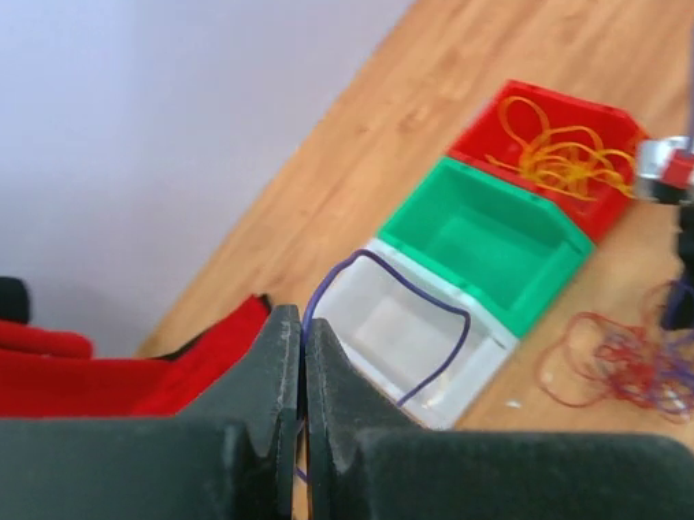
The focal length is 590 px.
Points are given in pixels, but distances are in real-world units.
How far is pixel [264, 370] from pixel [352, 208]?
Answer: Roughly 69.7 centimeters.
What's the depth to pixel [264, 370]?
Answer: About 10.1 centimeters from the camera.
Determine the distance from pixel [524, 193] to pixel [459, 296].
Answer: Straight line: 12.5 centimeters.
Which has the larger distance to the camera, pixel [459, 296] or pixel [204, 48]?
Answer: Pixel [204, 48].
